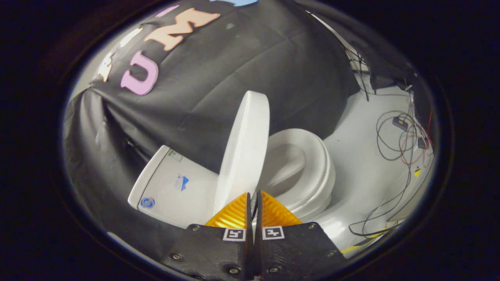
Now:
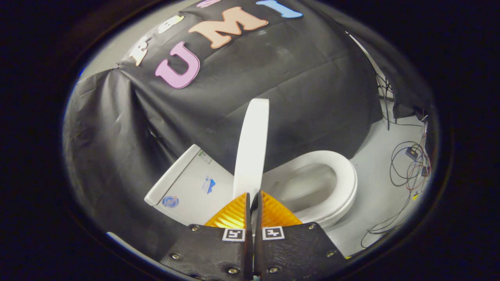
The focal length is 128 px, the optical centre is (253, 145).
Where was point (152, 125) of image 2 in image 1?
[128, 135]
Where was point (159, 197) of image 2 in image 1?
[138, 200]
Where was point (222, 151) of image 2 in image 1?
[197, 147]
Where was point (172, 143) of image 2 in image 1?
[148, 149]
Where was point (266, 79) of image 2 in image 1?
[221, 67]
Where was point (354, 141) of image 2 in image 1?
[331, 115]
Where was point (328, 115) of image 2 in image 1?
[295, 93]
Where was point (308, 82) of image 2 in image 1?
[266, 62]
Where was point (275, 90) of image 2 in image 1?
[233, 76]
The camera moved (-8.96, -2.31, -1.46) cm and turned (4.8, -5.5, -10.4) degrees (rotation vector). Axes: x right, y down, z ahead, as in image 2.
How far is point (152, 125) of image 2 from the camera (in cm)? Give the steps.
In image 1: (128, 135)
Lens distortion: too large to triangulate
Depth by eye ≈ 64.4 cm
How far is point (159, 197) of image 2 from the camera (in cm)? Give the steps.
In image 1: (138, 200)
Lens distortion: too large to triangulate
Depth by eye ≈ 25.1 cm
